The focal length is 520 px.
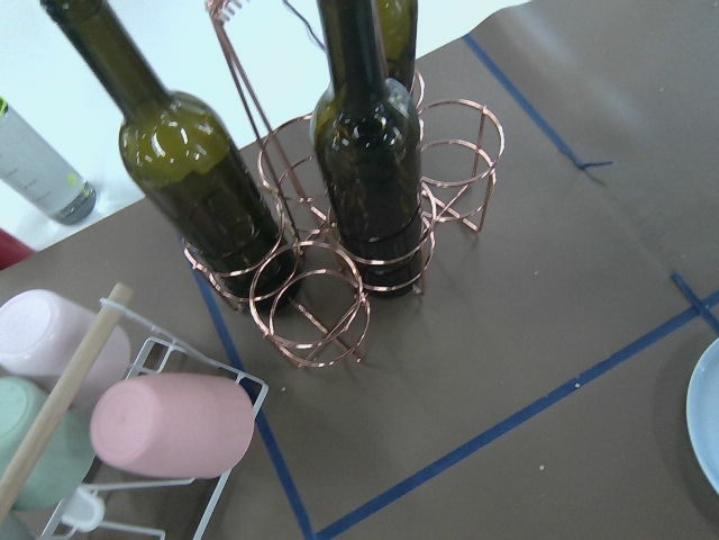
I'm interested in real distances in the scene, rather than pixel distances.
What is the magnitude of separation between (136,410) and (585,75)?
0.570m

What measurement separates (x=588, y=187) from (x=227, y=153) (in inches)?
14.64

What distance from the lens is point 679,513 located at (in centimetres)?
41.6

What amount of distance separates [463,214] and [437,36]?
0.842ft

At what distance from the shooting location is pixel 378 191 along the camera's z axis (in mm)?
347

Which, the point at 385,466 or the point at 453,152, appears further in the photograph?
the point at 453,152

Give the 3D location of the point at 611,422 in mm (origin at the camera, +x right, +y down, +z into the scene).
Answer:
(216, 128, 448)

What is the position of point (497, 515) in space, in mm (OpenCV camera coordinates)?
(113, 199, 429)

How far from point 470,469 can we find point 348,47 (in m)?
0.349

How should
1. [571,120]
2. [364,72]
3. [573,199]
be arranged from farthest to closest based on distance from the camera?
[571,120]
[573,199]
[364,72]

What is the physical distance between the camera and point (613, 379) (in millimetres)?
462

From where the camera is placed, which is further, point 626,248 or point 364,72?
point 626,248

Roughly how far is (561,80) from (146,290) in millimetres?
513

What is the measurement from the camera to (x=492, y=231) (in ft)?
1.739

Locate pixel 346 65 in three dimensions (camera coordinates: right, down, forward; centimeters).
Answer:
(-0.7, -10.8, 27.2)

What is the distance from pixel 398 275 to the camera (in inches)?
18.24

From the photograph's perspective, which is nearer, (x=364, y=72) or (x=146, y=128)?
(x=364, y=72)

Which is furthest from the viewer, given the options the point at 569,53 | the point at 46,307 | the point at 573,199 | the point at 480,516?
the point at 569,53

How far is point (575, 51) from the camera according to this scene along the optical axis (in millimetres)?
610

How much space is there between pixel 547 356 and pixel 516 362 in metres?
0.029

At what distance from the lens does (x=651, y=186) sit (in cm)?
53.1

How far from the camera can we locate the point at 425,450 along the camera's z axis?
455 millimetres

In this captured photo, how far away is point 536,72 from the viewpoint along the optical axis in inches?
23.75
